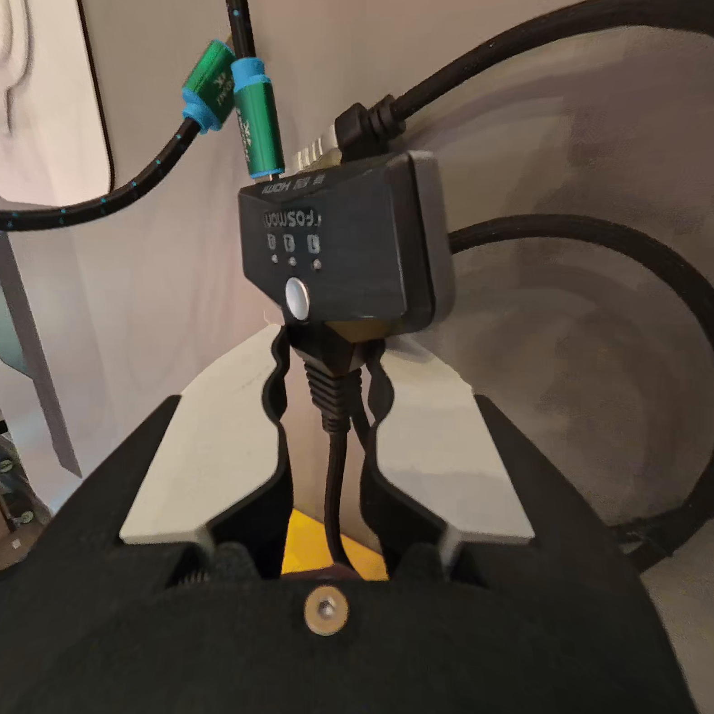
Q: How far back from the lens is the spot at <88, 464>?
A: 40.8 cm
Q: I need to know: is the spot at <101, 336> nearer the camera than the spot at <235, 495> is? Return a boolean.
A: false
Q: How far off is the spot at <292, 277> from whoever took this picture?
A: 11.4 cm
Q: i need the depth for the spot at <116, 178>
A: 22.0 cm
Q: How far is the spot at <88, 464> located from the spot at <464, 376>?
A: 45.4 cm
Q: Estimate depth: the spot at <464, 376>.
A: 17.2 cm
